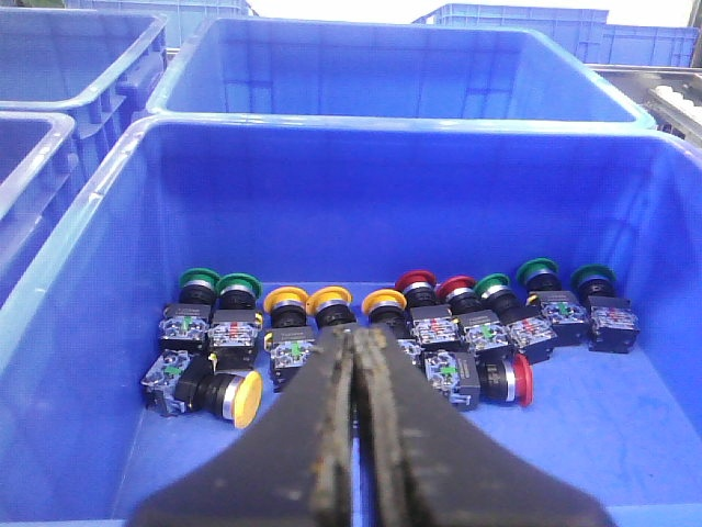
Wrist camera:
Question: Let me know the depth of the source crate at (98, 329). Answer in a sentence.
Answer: In camera coordinates, the source crate at (98, 329) has a depth of 30.4 centimeters.

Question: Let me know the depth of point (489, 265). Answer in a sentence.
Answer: In camera coordinates, point (489, 265) has a depth of 49.6 centimeters.

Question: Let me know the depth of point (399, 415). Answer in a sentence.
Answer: In camera coordinates, point (399, 415) has a depth of 7.7 centimeters.

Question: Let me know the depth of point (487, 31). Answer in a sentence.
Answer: In camera coordinates, point (487, 31) has a depth of 68.2 centimeters.

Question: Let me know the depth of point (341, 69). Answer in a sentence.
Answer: In camera coordinates, point (341, 69) has a depth of 68.8 centimeters.

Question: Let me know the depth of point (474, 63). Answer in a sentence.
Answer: In camera coordinates, point (474, 63) has a depth of 69.8 centimeters.

